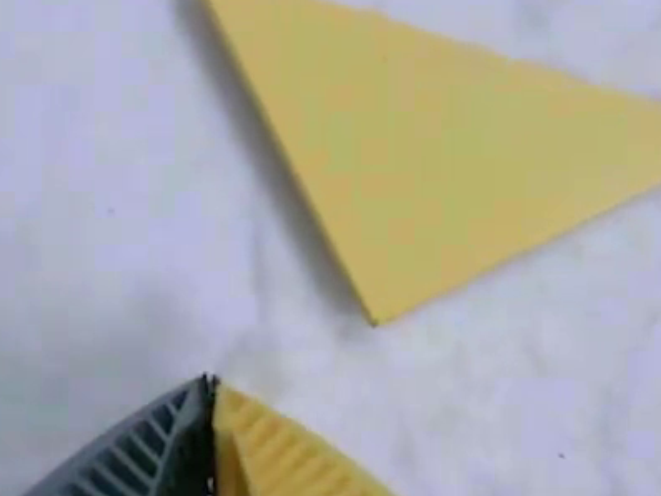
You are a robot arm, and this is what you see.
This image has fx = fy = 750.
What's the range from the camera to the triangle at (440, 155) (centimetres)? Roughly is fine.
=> About 13 cm
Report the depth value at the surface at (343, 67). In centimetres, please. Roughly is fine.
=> About 13 cm
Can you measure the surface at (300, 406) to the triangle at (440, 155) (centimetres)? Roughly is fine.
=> About 5 cm
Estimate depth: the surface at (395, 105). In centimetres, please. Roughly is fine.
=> About 13 cm
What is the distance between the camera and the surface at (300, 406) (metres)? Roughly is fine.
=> About 0.14 m
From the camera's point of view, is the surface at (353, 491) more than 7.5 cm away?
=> Yep
